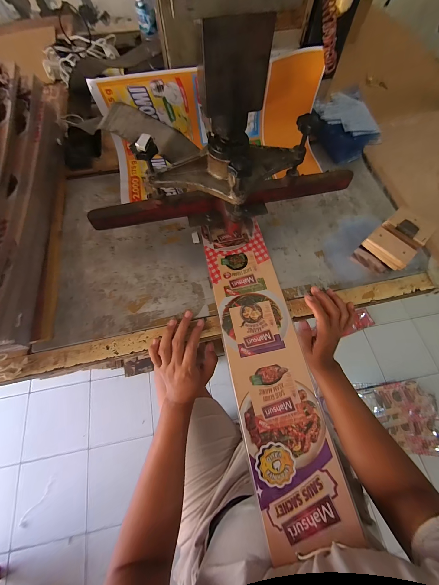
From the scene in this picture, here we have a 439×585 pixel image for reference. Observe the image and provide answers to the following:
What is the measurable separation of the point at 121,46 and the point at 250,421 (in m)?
1.143

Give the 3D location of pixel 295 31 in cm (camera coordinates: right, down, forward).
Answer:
(14.2, -48.9, 43.6)

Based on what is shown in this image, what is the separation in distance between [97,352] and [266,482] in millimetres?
324

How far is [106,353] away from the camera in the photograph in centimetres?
39.1

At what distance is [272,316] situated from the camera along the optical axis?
16.20 inches

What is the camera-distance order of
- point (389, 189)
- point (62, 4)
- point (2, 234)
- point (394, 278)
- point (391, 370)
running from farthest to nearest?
1. point (391, 370)
2. point (62, 4)
3. point (389, 189)
4. point (394, 278)
5. point (2, 234)

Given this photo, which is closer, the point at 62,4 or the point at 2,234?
the point at 2,234

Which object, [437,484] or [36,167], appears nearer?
[36,167]

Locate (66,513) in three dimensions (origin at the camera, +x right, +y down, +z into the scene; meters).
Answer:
(-0.677, 0.977, 1.027)

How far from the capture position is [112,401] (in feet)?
4.097

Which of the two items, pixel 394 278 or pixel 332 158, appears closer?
pixel 394 278

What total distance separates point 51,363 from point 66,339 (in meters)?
0.043

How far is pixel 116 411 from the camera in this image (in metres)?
1.247

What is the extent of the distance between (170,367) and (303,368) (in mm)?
221

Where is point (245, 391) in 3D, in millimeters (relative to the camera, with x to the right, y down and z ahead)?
(42, 157, 370)

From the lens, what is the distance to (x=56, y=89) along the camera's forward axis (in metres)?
0.699

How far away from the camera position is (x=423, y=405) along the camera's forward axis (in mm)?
1141

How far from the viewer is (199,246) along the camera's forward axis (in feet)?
1.558

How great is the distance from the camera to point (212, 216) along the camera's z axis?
45.6 cm

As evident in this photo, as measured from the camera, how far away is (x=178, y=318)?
413 millimetres

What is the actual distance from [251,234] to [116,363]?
1.109 metres

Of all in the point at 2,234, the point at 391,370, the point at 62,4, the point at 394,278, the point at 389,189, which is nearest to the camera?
the point at 2,234

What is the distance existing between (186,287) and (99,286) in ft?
0.537
